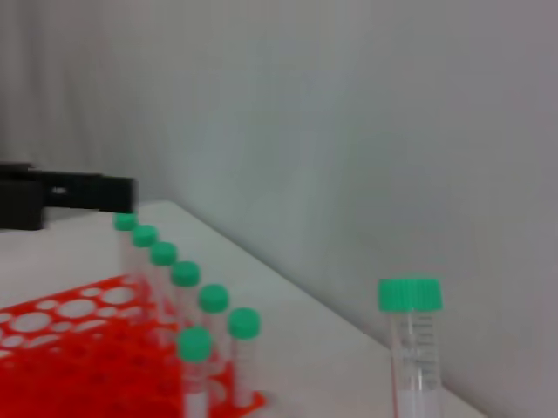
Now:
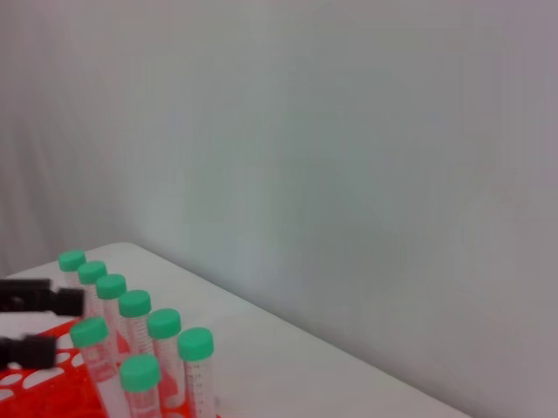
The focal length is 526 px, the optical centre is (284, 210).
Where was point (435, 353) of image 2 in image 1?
[460, 357]
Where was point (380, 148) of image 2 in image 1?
[438, 154]
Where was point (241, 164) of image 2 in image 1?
[291, 145]
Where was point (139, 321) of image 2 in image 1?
[188, 291]
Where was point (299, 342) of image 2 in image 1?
[327, 325]
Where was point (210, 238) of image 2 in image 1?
[249, 211]
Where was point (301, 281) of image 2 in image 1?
[335, 267]
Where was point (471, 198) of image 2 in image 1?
[523, 218]
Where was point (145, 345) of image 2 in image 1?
[190, 313]
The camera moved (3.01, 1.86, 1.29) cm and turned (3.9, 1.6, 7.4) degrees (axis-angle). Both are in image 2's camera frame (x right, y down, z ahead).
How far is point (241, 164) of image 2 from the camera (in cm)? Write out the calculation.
Same point in image 1: (291, 145)
Lens distortion: small
With the camera's turn undone = (291, 145) rotated by (-3.9, -1.6, -7.4) degrees = (270, 182)
Disparity in x = 270 - 241 = 29 px
Pixels from centre = 270 - 284 = -14 px
Depth = (focal length * move right - pixels from centre * move ahead) / disparity = (526 * 3.01 - (-14) * 1.29) / 29 = (1583.26 - (-18.06)) / 29 = 1601.32 / 29 = 55.2 cm
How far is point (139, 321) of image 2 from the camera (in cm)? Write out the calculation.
Same point in image 1: (188, 291)
Lens distortion: small
With the camera's turn undone = (188, 291) rotated by (-3.9, -1.6, -7.4) degrees = (185, 341)
Disparity in x = 185 - 139 = 46 px
Pixels from centre = 185 - 284 = -99 px
Depth = (focal length * move right - pixels from centre * move ahead) / disparity = (526 * 3.01 - (-99) * 1.29) / 46 = (1583.26 - (-127.71)) / 46 = 1710.97 / 46 = 37.2 cm
